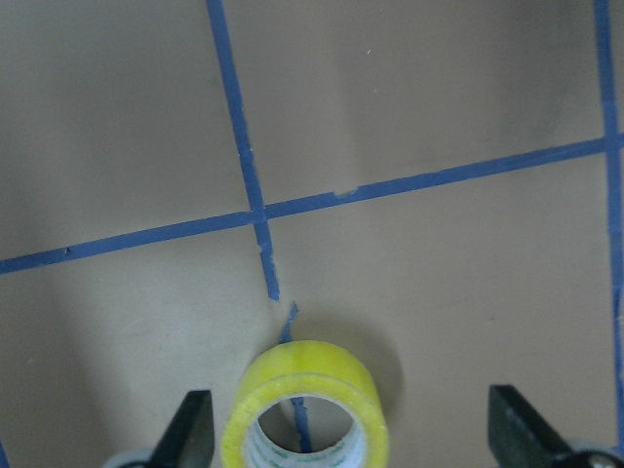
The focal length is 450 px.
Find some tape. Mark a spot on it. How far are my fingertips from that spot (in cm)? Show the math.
Where the fingertips would meet: at (347, 398), depth ≈ 16.0 cm
Tape: at (317, 370), depth ≈ 29.3 cm
Forward = object depth - fingertip depth = 29.3 - 16.0 = 13.3 cm
Right of the fingertips ≈ -1.0 cm
Down from the fingertips ≈ 2.9 cm
Straight-line distance = sqrt(forward^2 + right^2 + down^2) = sqrt(13.3^2 + (-1.0)^2 + 2.9^2) = 13.6 cm
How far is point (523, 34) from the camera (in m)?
0.289
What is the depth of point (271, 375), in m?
0.295
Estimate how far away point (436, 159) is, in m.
0.306
